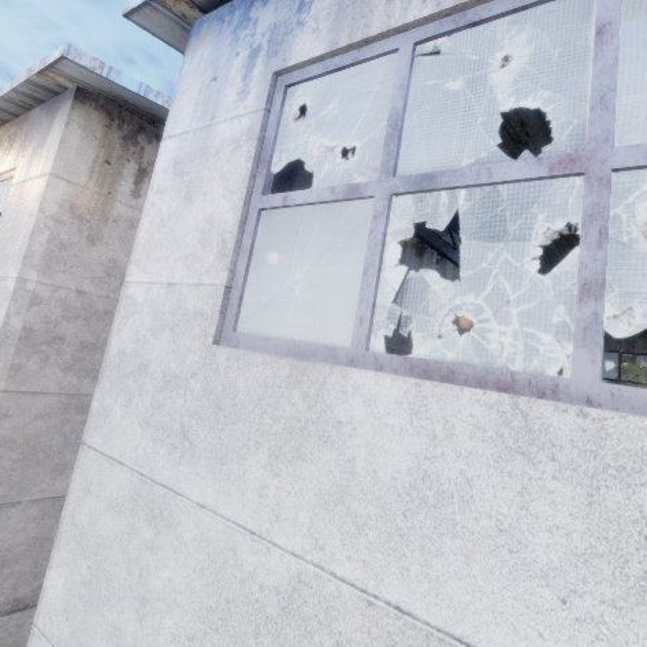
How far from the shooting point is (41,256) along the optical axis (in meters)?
5.82

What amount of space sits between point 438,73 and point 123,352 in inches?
165

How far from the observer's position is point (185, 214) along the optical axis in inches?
142

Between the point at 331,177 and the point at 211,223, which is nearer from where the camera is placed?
the point at 211,223

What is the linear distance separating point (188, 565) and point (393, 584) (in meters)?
1.41

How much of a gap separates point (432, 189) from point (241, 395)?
1676 millimetres

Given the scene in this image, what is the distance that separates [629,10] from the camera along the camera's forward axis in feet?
10.6

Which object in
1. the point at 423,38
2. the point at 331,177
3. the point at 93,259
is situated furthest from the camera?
the point at 93,259

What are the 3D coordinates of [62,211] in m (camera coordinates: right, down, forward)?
(-3.41, -1.51, 5.93)

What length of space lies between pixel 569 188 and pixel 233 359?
7.09 metres

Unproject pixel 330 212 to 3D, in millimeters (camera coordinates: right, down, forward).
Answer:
(107, -1503, 5757)

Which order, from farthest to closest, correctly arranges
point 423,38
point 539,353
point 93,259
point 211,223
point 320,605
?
point 539,353 > point 93,259 > point 211,223 > point 423,38 > point 320,605

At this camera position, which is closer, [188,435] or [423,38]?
[423,38]

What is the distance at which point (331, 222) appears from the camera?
580 centimetres

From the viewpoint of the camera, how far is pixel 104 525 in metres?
3.43

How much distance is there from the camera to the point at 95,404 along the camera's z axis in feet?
12.7

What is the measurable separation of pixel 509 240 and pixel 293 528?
10.3 meters

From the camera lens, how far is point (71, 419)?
6333 mm

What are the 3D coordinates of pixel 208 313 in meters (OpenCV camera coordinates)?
(-0.79, -0.08, 3.15)

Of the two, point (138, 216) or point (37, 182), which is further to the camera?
point (138, 216)

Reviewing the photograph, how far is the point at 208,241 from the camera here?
3.32m

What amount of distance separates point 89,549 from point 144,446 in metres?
0.89

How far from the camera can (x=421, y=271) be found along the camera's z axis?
7.90 meters
